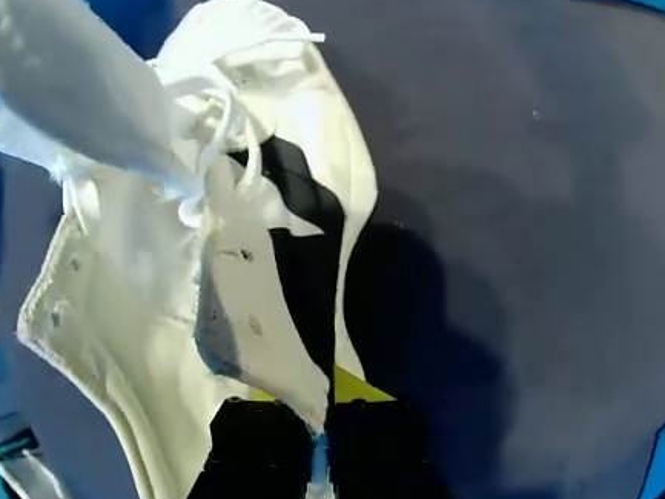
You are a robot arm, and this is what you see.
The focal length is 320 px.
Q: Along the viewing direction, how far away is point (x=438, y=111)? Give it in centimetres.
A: 16.8
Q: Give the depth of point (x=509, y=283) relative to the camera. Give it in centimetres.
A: 16.3
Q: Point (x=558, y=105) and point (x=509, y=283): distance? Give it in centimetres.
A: 12.4
